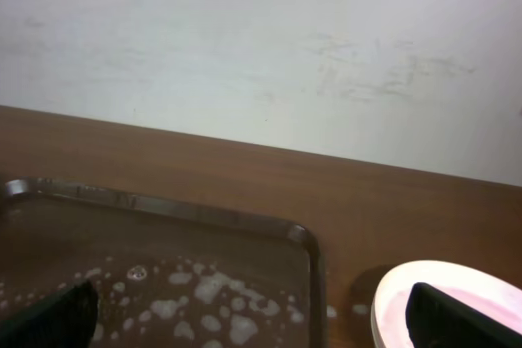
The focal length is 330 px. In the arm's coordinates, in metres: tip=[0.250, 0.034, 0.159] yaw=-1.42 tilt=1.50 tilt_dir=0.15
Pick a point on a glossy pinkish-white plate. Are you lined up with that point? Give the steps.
Glossy pinkish-white plate: at (478, 289)
Spot straight below the gripper: below the picture
Error right in the picture ≈ 0.243 m
Error up in the picture ≈ 0.165 m
Picture right, in the arm's axes = (cos(yaw), sin(yaw)) = (cos(-1.42), sin(-1.42)) = (0.150, -0.989)
Picture up, in the arm's axes = (-sin(yaw), cos(yaw)) = (0.989, 0.150)
Move = error right × picture right + error up × picture up = 0.243 × (0.150, -0.989) + 0.165 × (0.989, 0.150) = (0.200, -0.216) m
New position = tip + move = (0.250, 0.034) + (0.200, -0.216) = (0.450, -0.182) m
Length of the move = √(0.200² + (-0.216)²) = 0.294 m
Lined up (within 0.02 m)? 0.294 ≥ 0.02, so no
